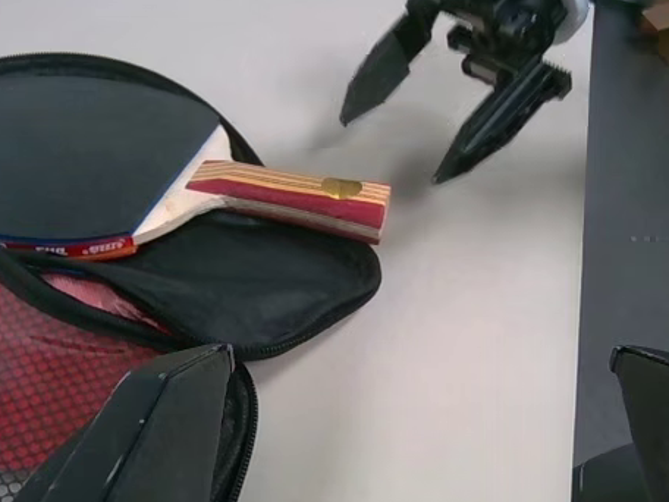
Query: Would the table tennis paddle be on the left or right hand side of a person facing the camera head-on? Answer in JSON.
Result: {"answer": "right"}
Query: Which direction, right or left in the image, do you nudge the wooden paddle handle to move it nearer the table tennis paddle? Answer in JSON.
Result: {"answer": "left"}
